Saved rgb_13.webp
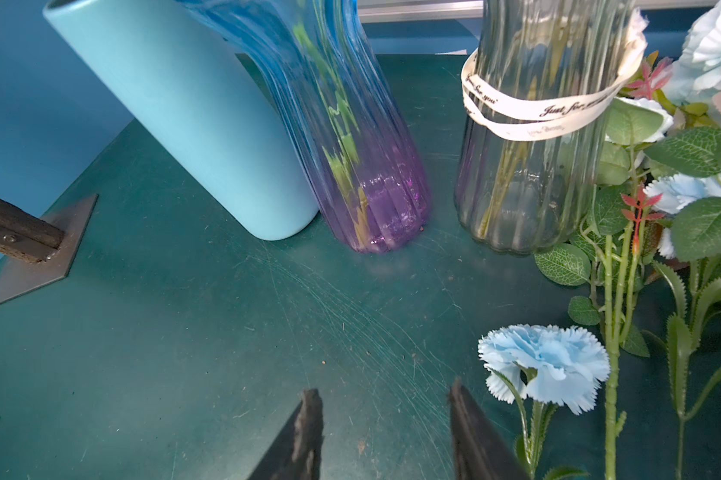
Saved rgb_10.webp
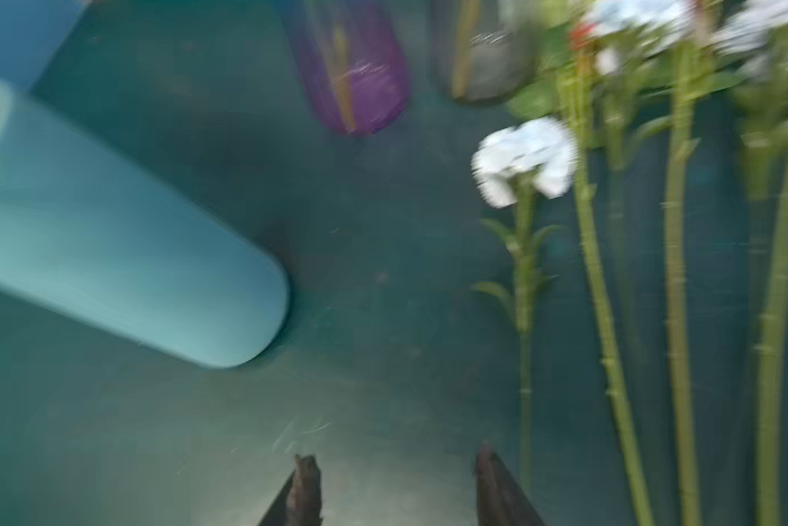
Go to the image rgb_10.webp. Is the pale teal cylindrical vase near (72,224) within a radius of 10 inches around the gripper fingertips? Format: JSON {"answer": true}
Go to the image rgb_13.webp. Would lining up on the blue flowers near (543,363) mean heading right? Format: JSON {"answer": true}
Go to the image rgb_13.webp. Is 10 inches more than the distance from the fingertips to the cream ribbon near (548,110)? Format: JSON {"answer": true}
